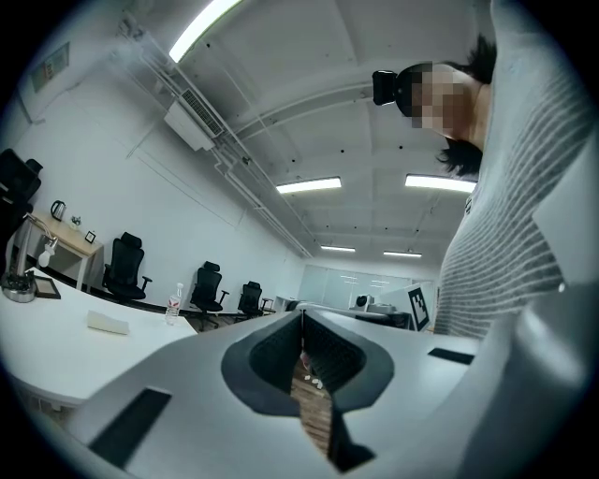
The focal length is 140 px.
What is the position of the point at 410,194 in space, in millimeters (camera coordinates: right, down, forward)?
(2468, -1040, 2621)

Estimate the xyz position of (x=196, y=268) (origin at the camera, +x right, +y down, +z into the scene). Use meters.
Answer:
(-2.033, 0.542, 2.361)

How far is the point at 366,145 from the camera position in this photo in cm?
200.7

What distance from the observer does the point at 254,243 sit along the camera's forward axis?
3.732 meters

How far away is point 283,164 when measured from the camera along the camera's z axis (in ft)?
9.575

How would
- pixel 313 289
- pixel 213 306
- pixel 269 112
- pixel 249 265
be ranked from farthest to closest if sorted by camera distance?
pixel 313 289, pixel 249 265, pixel 213 306, pixel 269 112

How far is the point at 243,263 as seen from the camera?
3453 mm

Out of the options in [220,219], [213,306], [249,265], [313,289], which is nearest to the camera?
[213,306]

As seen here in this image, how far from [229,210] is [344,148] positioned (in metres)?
2.708

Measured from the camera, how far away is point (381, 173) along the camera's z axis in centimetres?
245.2

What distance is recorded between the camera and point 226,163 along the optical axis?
2198 millimetres

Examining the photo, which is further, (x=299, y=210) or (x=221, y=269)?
(x=299, y=210)

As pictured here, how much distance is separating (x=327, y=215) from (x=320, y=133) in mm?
2676

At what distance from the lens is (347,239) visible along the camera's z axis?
17.200 feet

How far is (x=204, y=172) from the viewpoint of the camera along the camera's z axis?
2330 mm

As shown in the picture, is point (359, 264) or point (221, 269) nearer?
point (221, 269)

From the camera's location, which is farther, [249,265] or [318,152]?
[249,265]

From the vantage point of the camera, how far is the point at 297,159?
271.8 cm

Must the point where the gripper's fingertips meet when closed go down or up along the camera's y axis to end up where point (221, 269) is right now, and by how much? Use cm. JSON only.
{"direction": "down", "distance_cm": 60.9}

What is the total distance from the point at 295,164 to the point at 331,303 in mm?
4677

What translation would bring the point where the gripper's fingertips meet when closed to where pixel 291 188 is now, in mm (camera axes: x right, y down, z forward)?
(-166, -970, 2294)

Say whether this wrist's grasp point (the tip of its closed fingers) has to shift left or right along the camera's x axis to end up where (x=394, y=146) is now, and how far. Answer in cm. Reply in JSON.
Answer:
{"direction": "right", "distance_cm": 156.2}

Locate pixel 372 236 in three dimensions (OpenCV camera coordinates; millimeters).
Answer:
(2366, -133, 4315)

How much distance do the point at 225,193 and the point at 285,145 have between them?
1.650 meters

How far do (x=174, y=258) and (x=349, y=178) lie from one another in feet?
12.379

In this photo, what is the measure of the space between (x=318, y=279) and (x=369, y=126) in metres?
5.111

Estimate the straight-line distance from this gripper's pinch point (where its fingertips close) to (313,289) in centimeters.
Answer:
570.1
